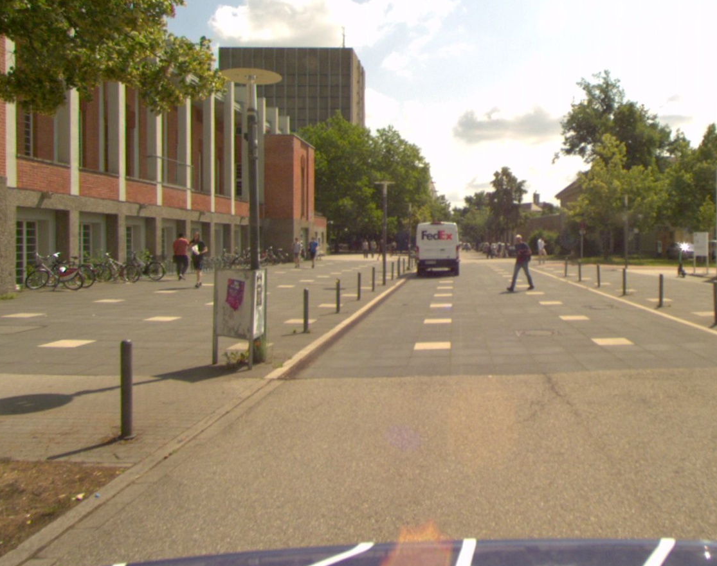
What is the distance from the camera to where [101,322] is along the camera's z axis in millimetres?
13277

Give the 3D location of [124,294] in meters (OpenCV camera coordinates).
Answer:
(-6.64, 0.29, 19.18)

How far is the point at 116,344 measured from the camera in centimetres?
1075

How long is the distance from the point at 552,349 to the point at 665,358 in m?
1.76

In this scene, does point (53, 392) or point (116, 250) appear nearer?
point (53, 392)

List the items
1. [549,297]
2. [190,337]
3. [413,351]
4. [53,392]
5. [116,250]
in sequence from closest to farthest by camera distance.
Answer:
[53,392] < [413,351] < [190,337] < [549,297] < [116,250]

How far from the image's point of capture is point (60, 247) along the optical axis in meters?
22.5

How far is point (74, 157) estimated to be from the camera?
73.6ft

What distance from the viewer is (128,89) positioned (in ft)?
14.1

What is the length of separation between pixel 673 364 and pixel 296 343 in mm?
6122

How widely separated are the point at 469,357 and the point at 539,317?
4457 mm

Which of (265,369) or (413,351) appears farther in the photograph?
(413,351)

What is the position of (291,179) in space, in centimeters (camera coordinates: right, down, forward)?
(-419, -730, 4232)

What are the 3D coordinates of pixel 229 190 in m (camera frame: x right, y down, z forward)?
(-7.17, -5.57, 36.80)

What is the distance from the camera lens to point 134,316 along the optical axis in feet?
47.2

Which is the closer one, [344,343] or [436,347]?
[436,347]

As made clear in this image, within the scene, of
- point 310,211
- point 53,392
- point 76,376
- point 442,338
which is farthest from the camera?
point 310,211

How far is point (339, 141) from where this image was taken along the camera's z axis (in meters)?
77.9

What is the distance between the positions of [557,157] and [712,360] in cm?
5443

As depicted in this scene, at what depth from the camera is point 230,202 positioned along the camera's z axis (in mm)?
36360

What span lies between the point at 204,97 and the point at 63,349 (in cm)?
738

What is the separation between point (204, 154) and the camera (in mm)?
39018

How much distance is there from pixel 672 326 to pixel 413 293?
1012 centimetres
